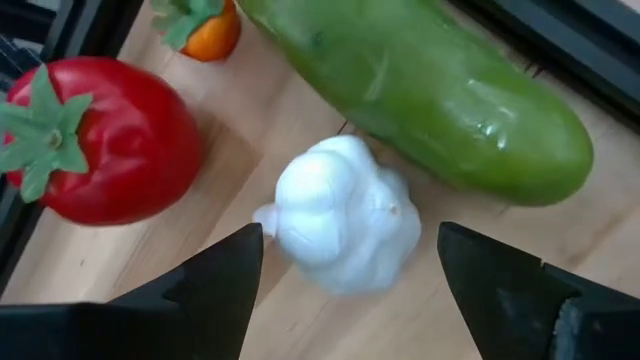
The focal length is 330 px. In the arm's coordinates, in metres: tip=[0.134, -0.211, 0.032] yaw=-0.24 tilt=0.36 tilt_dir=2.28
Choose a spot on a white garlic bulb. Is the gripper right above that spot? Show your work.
White garlic bulb: pixel (345, 217)
Going straight down, the gripper lands at: (362, 227)
Offset right in the image: about -0.006 m
Offset up in the image: about 0.005 m
Image right, in the arm's axes = (cos(yaw), sin(yaw)) = (cos(-0.24), sin(-0.24)) = (0.971, -0.238)
Image up, in the arm's axes = (-sin(yaw), cos(yaw)) = (0.238, 0.971)
Move = offset right * image right + offset up * image up = -0.006 * (0.971, -0.238) + 0.005 * (0.238, 0.971) = (-0.005, 0.006) m
Target = tip + move = (0.134, -0.211) + (-0.005, 0.006) = (0.129, -0.205) m
Distance to move = sqrt((-0.005)^2 + 0.006^2) = 0.008 m
Lined up (within 0.02 m)? 0.008 < 0.02, so yes
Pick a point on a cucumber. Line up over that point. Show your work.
Cucumber: pixel (440, 91)
Going straight down, the gripper lands at: (362, 227)
Offset right in the image: about 0.024 m
Offset up in the image: about 0.048 m
Image right, in the arm's axes = (cos(yaw), sin(yaw)) = (cos(-0.24), sin(-0.24)) = (0.971, -0.238)
Image up, in the arm's axes = (-sin(yaw), cos(yaw)) = (0.238, 0.971)
Move = offset right * image right + offset up * image up = 0.024 * (0.971, -0.238) + 0.048 * (0.238, 0.971) = (0.035, 0.041) m
Target = tip + move = (0.134, -0.211) + (0.035, 0.041) = (0.169, -0.170) m
Distance to move = sqrt(0.035^2 + 0.041^2) = 0.054 m
Lined up already (within 0.02 m)? 0.054 >= 0.02, so no
